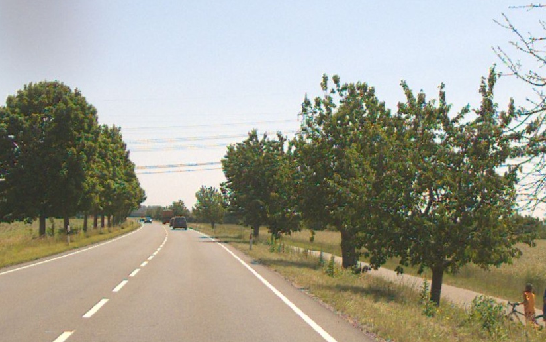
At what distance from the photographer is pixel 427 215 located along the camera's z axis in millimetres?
25394

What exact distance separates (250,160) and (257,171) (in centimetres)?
110

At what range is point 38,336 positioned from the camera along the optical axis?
13527mm

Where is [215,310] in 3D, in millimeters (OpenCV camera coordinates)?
(-962, 2218, 17751)

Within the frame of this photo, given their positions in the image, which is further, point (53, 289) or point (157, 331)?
point (53, 289)

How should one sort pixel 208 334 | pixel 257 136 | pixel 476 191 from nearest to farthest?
pixel 208 334
pixel 476 191
pixel 257 136

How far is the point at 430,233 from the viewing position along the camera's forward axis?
26129mm

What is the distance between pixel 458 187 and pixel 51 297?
9737 millimetres

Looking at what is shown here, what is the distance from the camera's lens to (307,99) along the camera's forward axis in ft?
134

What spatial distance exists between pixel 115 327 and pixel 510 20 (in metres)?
6.64

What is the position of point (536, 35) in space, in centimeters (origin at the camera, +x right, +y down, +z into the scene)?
(297, -145, 1229)

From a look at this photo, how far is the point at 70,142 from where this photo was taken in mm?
69773

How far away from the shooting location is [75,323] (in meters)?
15.3

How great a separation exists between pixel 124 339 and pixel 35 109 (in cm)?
5469

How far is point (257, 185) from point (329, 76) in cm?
3474

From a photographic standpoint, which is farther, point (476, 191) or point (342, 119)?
point (342, 119)

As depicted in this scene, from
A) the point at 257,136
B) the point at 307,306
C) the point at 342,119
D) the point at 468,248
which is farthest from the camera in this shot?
the point at 257,136

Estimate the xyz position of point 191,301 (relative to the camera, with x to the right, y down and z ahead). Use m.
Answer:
(-1.52, 2.32, 19.84)

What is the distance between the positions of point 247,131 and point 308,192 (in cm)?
3697

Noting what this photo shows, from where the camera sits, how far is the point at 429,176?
988 inches

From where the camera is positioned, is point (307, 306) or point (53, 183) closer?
point (307, 306)

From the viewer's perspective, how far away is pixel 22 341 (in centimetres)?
1306

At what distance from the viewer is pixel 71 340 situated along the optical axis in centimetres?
1314
